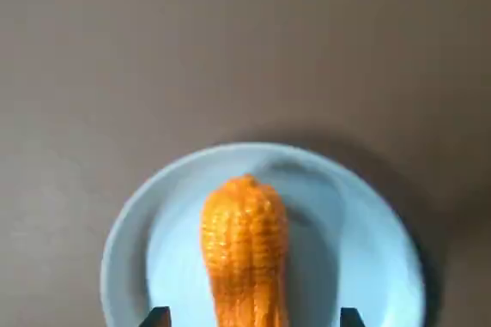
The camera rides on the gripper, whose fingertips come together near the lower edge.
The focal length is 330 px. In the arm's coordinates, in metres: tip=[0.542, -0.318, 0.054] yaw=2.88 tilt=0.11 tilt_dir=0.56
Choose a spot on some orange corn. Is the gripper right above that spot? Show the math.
Orange corn: pixel (247, 283)
Spot straight below the gripper: (259, 307)
Error right in the image ≈ -0.005 m
Error up in the image ≈ 0.013 m
Image right, in the arm's axes = (cos(yaw), sin(yaw)) = (cos(2.88), sin(2.88)) = (-0.966, 0.259)
Image up, in the arm's axes = (-sin(yaw), cos(yaw)) = (-0.259, -0.966)
Move = error right × image right + error up × image up = -0.005 × (-0.966, 0.259) + 0.013 × (-0.259, -0.966) = (0.001, -0.014) m
Goal = tip + move = (0.542, -0.318) + (0.001, -0.014) = (0.543, -0.332) m
Length of the move = √(0.001² + (-0.014)²) = 0.014 m
Lined up (within 0.02 m)? 0.014 < 0.02, so yes
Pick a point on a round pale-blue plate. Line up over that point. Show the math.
Round pale-blue plate: pixel (368, 265)
Spot straight below the gripper: (259, 307)
Error right in the image ≈ 0.059 m
Error up in the image ≈ 0.008 m
Image right, in the arm's axes = (cos(yaw), sin(yaw)) = (cos(2.88), sin(2.88)) = (-0.966, 0.259)
Image up, in the arm's axes = (-sin(yaw), cos(yaw)) = (-0.259, -0.966)
Move = error right × image right + error up × image up = 0.059 × (-0.966, 0.259) + 0.008 × (-0.259, -0.966) = (-0.059, 0.008) m
Goal = tip + move = (0.542, -0.318) + (-0.059, 0.008) = (0.483, -0.310) m
Length of the move = √((-0.059)² + 0.008²) = 0.060 m
Lined up before moving (within 0.02 m)? 0.060 ≥ 0.02, so no
